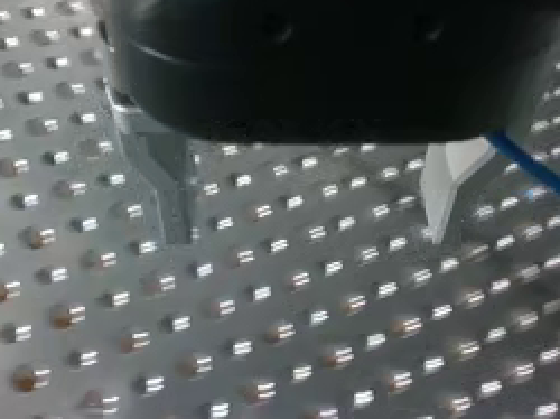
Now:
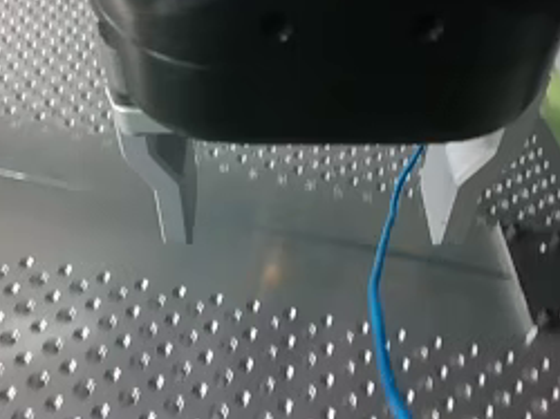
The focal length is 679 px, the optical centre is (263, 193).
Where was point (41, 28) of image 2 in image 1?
out of view
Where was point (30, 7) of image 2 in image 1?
out of view
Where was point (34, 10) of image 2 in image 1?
out of view
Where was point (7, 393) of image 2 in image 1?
out of view
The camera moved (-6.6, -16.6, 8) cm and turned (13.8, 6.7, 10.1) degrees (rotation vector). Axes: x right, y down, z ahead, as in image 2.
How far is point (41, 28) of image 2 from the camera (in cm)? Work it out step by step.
Match in image 1: out of view, so can't triangulate
Depth by eye ≈ 56.9 cm
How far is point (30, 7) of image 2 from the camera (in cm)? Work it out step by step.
Match in image 1: out of view, so can't triangulate
Depth by eye ≈ 59.3 cm
